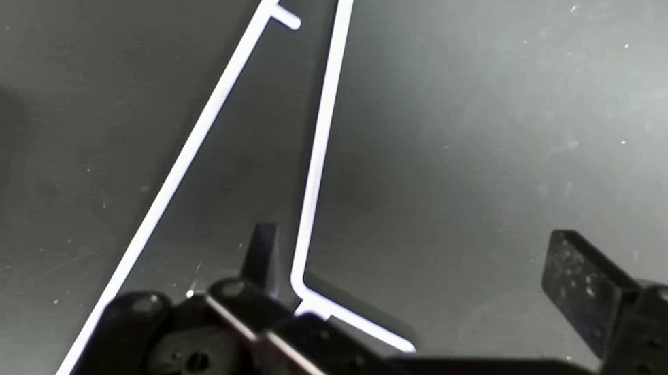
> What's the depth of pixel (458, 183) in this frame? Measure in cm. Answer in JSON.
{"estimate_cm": 29.1}
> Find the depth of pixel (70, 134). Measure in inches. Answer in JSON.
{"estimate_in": 10.5}
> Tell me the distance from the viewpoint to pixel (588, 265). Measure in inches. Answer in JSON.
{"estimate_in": 5.4}
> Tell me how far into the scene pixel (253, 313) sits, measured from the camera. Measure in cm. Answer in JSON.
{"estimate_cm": 10.5}
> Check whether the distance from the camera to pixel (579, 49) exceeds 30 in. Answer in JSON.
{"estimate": false}
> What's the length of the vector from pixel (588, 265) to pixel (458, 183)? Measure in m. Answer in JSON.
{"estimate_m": 0.155}
